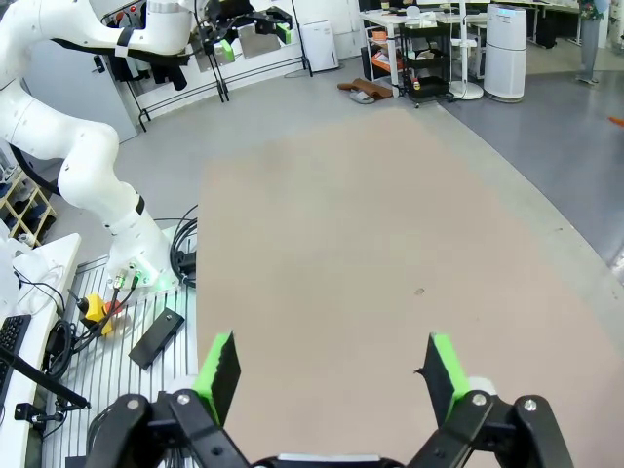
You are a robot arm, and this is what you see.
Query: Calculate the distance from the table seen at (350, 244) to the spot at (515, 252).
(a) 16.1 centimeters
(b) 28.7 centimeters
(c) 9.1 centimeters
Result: b
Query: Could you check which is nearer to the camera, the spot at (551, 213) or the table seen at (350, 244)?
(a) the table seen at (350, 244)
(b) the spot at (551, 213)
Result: a
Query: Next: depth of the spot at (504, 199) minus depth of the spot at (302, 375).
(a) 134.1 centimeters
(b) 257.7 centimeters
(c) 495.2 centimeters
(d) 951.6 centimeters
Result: a
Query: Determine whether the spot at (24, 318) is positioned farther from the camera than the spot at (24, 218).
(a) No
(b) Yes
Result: a
